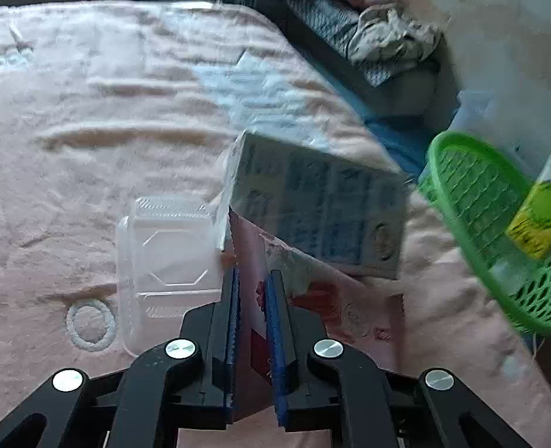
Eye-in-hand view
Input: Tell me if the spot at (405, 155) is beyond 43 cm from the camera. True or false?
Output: True
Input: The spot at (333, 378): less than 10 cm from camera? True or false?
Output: True
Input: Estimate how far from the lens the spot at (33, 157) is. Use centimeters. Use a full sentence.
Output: The camera is separated from the spot at (33, 157) by 20.1 cm.
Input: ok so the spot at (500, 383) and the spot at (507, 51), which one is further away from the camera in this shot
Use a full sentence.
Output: For the spot at (500, 383) versus the spot at (507, 51), the deeper object is the spot at (507, 51).
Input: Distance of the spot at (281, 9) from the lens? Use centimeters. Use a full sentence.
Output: The spot at (281, 9) has a depth from the camera of 115.5 cm.
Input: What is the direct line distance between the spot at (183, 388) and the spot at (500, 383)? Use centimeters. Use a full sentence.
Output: The estimated distance from the spot at (500, 383) to the spot at (183, 388) is 25.1 cm.
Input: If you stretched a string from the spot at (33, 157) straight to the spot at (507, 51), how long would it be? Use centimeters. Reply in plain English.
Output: Straight-line distance, the spot at (33, 157) to the spot at (507, 51): 110.7 cm.
